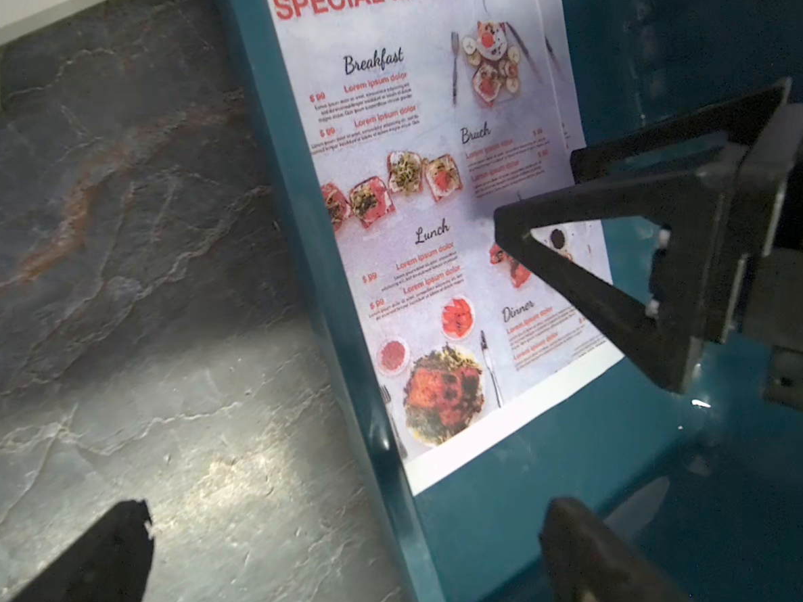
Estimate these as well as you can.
To bring the fingertips to the white food menu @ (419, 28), the gripper must move 3.4 centimetres right, 8.6 centimetres up and 14.8 centimetres forward.
